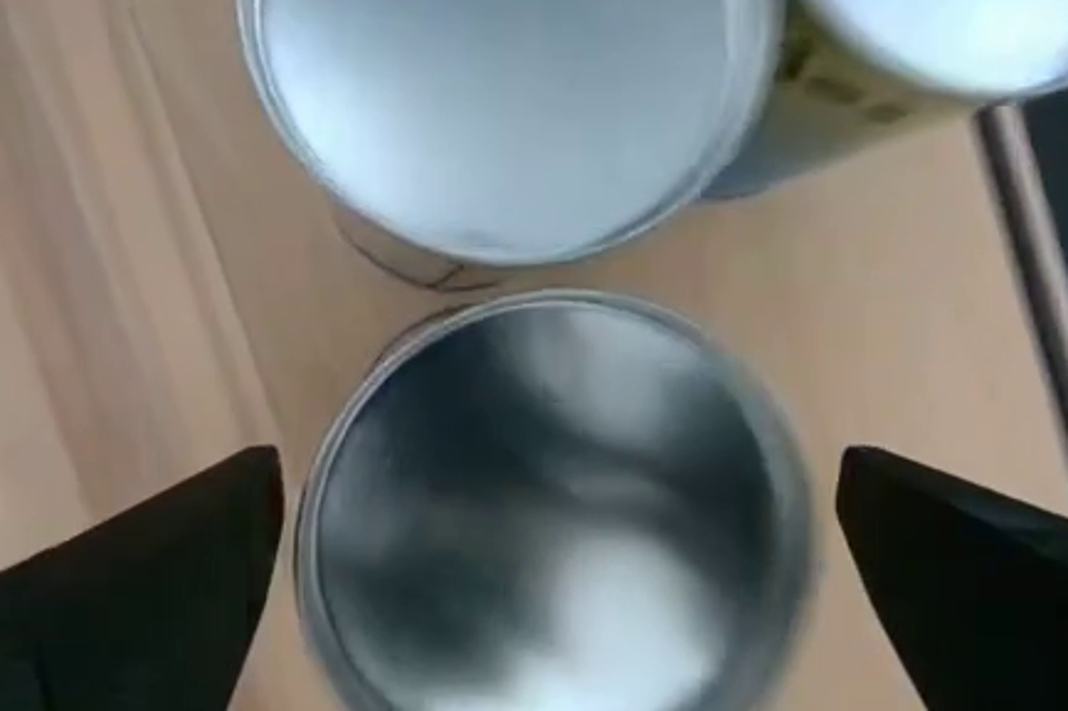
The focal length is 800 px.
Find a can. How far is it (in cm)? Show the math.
Position in the image: (511, 40)
Endpoints: (257, 88), (768, 88)
Size in the image = 768 - 257 = 511 px
Actual size ~ 6.5 cm
Distance from the camera = focal length * actual size / size in the image = 800 * 6.5 / 511 = 10.2 cm
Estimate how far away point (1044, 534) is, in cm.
7.7
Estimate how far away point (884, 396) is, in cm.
21.3
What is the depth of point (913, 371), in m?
0.214
